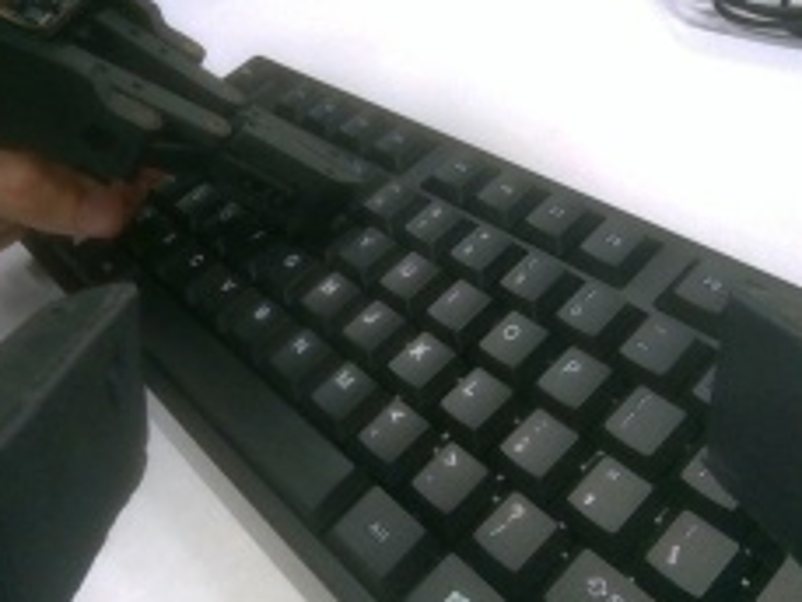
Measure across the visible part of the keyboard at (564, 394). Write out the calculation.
Actual size ≈ 12.6 cm
Opposite edges: (335, 597), (720, 256)
Size in the image = √((720 − 335)² + (597 − 256)²) = 514 px
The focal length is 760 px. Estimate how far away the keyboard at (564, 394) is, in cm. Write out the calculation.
Distance = focal length × actual size / size in the image = 760 × 12.6 / 514 = 18.6 cm
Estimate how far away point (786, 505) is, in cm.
8.2
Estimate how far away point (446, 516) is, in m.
0.17
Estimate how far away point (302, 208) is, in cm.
23.8
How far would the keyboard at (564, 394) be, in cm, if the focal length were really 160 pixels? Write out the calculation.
Distance = focal length × actual size / size in the image = 160 × 12.6 / 514 = 3.9 cm
